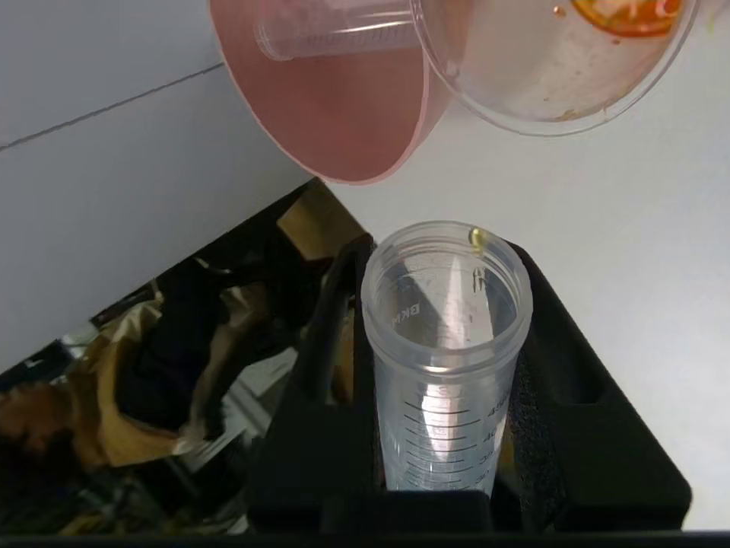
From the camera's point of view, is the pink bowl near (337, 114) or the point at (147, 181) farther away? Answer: point at (147, 181)
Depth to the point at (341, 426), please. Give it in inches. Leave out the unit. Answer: 3.0
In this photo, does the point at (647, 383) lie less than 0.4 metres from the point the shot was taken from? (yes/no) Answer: yes
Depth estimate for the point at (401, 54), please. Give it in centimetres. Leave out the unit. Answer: 28.4
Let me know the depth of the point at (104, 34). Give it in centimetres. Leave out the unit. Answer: 33.0
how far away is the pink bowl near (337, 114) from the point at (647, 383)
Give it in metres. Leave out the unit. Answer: 0.261
